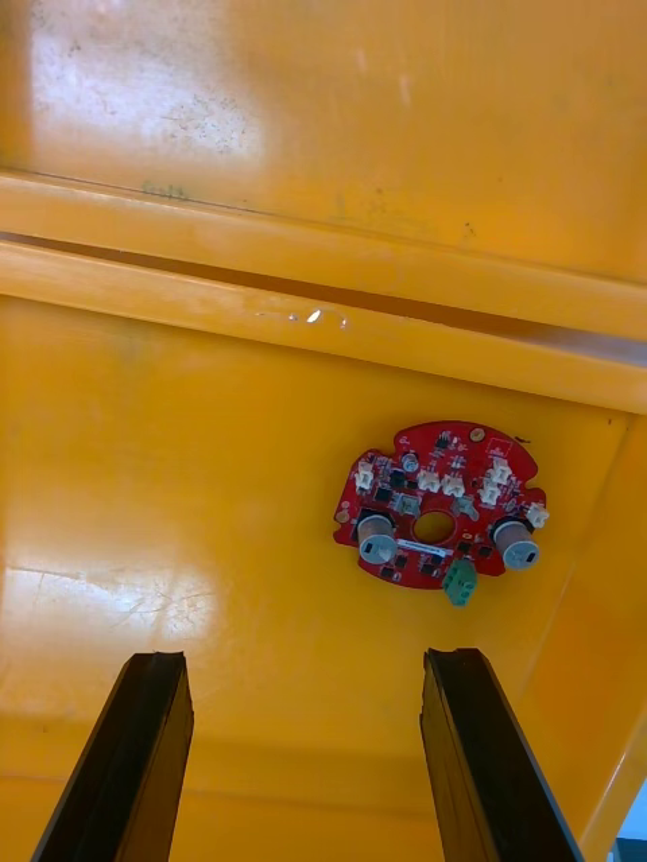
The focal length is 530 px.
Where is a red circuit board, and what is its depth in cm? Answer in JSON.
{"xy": [468, 453], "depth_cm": 22.6}
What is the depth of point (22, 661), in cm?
26.6
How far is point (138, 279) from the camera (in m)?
0.150
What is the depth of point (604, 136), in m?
0.202
